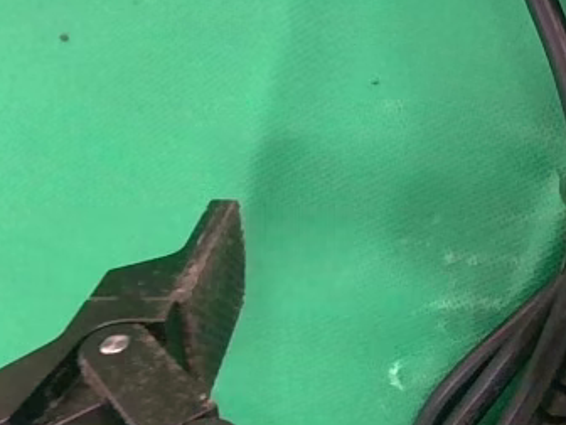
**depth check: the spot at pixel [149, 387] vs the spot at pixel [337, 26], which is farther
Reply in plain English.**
The spot at pixel [337, 26], I'd say.

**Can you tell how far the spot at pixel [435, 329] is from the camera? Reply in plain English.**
Approximately 175 mm.

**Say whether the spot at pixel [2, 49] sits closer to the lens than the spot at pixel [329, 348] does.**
no

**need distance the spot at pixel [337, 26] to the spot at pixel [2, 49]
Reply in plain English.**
That's roughly 106 mm.

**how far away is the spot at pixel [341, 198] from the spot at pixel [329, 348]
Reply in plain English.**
About 40 mm.

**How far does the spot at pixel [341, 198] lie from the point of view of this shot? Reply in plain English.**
Its depth is about 181 mm.

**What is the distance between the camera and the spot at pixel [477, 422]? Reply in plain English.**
That's 168 mm.

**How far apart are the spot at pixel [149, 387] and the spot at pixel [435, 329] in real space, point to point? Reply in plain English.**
Somewhere around 90 mm.

